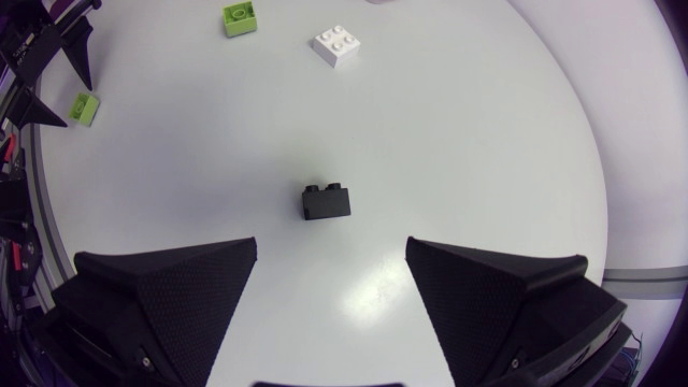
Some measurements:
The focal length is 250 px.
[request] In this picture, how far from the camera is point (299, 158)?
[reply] 19.8 centimetres.
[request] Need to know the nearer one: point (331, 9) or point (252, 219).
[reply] Point (252, 219).
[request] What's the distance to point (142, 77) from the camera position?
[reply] 18.4 centimetres.
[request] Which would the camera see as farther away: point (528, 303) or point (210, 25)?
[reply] Point (210, 25).
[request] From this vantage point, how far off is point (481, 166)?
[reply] 22.7 centimetres.
